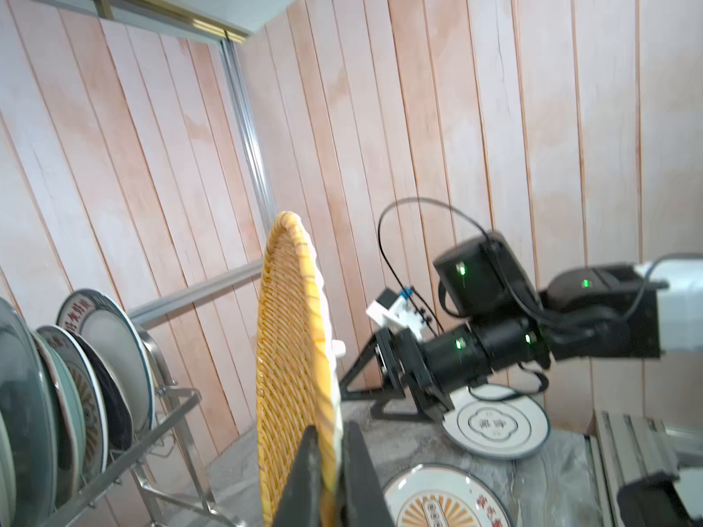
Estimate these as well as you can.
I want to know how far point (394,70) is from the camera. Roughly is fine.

Roughly 65 centimetres

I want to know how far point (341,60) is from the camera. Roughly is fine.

Roughly 69 centimetres

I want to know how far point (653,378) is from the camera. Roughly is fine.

Roughly 56 centimetres

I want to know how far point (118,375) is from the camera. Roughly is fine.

Roughly 30 centimetres

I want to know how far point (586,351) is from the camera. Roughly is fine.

Roughly 26 centimetres

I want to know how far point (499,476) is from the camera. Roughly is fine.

Roughly 51 centimetres

